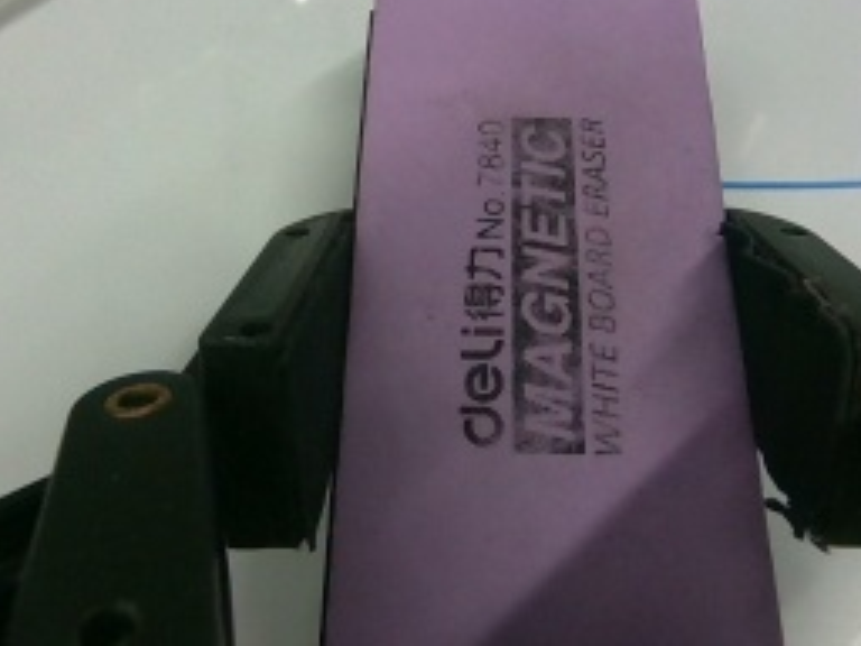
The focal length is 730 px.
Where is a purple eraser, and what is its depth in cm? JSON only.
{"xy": [549, 513], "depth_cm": 7.8}
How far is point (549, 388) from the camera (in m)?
0.082
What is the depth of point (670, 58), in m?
0.099
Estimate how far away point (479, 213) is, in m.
0.090
